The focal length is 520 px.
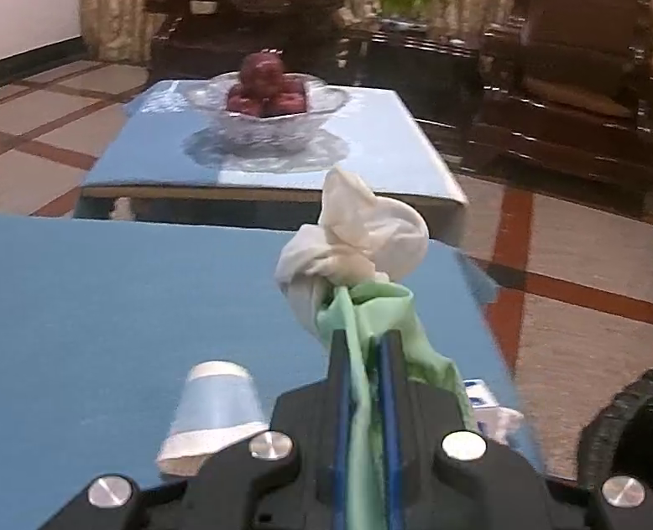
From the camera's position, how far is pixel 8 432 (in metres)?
0.336

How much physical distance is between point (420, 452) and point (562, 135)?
205.1 centimetres

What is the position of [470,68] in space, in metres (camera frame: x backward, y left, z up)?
(-2.021, -0.606, 0.832)

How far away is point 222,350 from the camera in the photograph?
443 millimetres

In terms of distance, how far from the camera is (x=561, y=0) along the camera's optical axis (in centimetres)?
207.5

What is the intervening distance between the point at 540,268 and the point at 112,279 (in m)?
1.315

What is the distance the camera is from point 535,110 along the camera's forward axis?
6.021 feet

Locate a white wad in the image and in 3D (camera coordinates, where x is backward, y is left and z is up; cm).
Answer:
[354, 244], at (-14.6, -0.8, 0.6)

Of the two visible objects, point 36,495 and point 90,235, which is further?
point 90,235

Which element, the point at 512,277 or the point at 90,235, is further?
the point at 512,277

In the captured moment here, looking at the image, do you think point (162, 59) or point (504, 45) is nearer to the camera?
point (504, 45)

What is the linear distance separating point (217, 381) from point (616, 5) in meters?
2.558

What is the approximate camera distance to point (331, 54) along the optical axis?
2.412 metres

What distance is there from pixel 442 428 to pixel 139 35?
3.814 meters

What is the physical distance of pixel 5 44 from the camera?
2.799m

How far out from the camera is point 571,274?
1464 millimetres

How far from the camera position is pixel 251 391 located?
35.4cm

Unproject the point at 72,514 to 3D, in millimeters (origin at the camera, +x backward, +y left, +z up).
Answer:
(-63, 37, -37)
